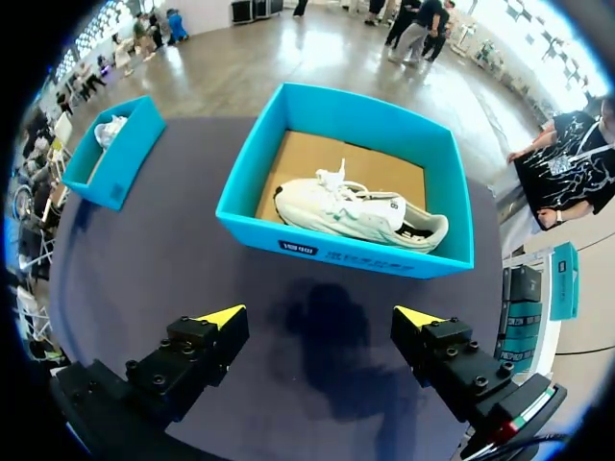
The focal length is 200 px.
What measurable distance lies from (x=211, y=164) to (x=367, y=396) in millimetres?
594

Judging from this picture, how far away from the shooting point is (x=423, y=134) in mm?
360

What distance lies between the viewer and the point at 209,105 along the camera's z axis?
4.784 feet

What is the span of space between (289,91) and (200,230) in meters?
0.33

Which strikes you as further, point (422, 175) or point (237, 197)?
point (422, 175)

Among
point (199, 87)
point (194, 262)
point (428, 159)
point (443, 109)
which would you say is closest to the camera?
point (194, 262)

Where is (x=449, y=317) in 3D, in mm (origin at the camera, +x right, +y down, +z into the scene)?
(281, 179, 354)

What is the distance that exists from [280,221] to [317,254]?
11.3 cm

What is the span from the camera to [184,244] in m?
0.34

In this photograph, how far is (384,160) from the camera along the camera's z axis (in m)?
0.44

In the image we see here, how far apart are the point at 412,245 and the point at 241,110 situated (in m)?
1.82

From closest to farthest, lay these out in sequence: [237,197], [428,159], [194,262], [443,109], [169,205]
[237,197] → [194,262] → [169,205] → [428,159] → [443,109]

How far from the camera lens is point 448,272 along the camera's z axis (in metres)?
0.29

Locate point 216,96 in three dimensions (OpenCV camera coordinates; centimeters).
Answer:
(-107.0, -143.2, 150.3)

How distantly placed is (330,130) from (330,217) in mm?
237

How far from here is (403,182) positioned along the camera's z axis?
42.8 centimetres

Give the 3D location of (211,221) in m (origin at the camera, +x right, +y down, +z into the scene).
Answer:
(-0.217, -0.029, 0.360)

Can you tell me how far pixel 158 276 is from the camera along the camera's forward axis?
314mm

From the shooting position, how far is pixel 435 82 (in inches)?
84.52

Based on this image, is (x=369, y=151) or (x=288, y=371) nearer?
(x=288, y=371)

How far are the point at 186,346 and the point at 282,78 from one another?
7.832 feet

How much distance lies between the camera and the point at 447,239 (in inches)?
12.81

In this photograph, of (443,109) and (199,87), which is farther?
(443,109)
